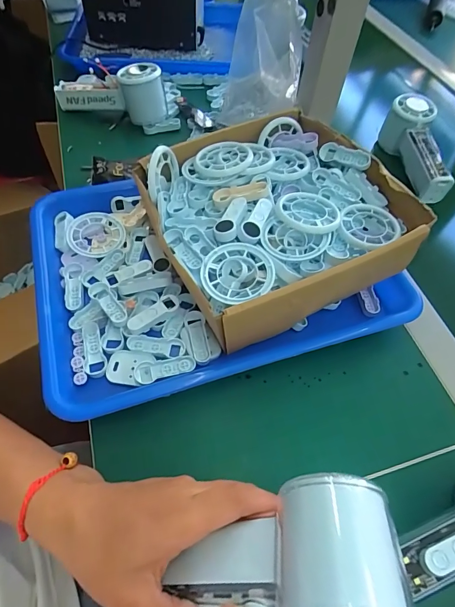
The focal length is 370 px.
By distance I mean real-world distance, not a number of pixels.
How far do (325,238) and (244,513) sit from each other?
0.691 feet

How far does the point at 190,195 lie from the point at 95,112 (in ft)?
0.93

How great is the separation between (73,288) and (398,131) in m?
0.45

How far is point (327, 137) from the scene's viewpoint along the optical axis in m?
0.37

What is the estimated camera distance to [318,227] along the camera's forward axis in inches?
11.94

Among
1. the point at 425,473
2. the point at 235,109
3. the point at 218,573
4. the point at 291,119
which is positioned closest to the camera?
the point at 218,573

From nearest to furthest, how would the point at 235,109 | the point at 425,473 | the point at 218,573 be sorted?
the point at 218,573 → the point at 425,473 → the point at 235,109

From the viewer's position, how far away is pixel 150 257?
0.37 meters

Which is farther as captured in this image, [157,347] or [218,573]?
[157,347]

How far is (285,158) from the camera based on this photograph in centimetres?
37.9

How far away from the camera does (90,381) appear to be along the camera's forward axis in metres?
0.31

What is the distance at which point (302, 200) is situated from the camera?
333mm

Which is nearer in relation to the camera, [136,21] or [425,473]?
[425,473]

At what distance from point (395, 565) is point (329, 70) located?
468mm

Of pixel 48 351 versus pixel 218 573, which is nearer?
pixel 218 573

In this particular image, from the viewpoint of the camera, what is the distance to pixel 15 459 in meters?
0.25

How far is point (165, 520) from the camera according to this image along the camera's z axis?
19.7 centimetres

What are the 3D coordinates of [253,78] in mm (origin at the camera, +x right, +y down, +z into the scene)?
(30, -257, 424)

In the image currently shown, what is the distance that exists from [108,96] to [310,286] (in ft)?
1.32

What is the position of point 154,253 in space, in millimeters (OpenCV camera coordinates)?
(-74, -50, 373)

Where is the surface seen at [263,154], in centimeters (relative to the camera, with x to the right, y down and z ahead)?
(3.5, -14.7, 36.6)

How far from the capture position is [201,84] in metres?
0.58
